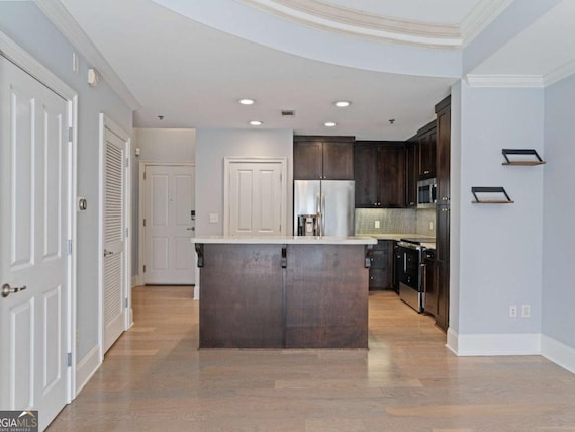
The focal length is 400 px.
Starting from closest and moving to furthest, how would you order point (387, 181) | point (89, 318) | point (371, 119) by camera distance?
1. point (89, 318)
2. point (371, 119)
3. point (387, 181)

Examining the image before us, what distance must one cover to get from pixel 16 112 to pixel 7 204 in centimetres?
47

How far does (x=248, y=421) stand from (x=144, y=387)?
0.95 m

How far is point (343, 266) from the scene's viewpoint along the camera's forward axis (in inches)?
150

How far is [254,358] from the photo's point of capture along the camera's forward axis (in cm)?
357

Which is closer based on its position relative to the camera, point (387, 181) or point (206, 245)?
point (206, 245)

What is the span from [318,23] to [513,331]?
3187 mm

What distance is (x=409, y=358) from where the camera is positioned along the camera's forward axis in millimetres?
3527

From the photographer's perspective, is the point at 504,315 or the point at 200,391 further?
the point at 504,315

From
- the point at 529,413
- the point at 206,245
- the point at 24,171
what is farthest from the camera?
the point at 206,245

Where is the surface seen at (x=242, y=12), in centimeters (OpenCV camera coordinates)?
(-31, -141, 275)

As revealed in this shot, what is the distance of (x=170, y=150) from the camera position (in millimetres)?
6971

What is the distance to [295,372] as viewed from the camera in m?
3.24

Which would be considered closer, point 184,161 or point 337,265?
point 337,265

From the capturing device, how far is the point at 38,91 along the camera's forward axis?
2295 mm

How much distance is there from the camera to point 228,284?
3.80 meters

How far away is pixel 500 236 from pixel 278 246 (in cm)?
204

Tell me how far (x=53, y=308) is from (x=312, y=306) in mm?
2168

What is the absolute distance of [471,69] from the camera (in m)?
3.35

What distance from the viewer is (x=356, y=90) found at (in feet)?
12.6

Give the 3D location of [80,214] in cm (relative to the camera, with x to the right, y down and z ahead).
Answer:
(-154, -1, 299)

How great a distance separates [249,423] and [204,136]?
14.0 ft

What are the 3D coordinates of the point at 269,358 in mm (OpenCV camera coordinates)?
(-161, 1279, 3564)
